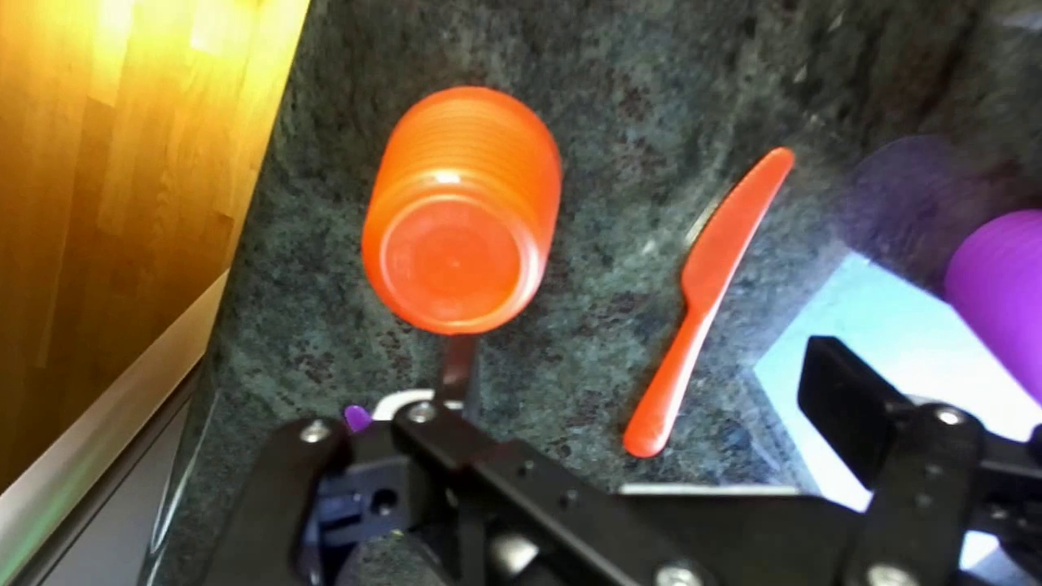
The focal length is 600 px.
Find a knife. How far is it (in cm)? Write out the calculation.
Position in the image: (703, 285)
Opposite edges: (628, 453), (766, 153)
Span in the image = √((766 - 628)² + (453 - 153)²) = 330 px
Real span ≈ 16.9 cm
Distance from the camera = focal length · real span / span in the image = 600 · 16.9 / 330 = 30.7 cm
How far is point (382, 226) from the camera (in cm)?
17.9
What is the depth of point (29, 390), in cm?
151.1
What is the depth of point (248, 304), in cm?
29.0
